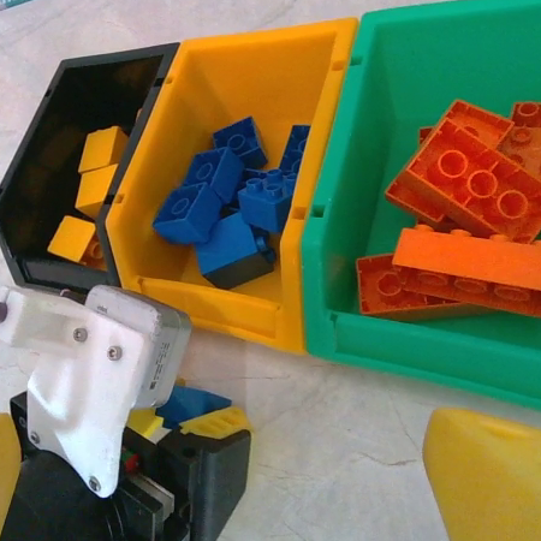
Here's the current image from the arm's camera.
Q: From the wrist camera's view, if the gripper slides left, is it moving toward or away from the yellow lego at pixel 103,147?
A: toward
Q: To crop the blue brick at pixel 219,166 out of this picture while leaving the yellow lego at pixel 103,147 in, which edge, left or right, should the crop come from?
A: right
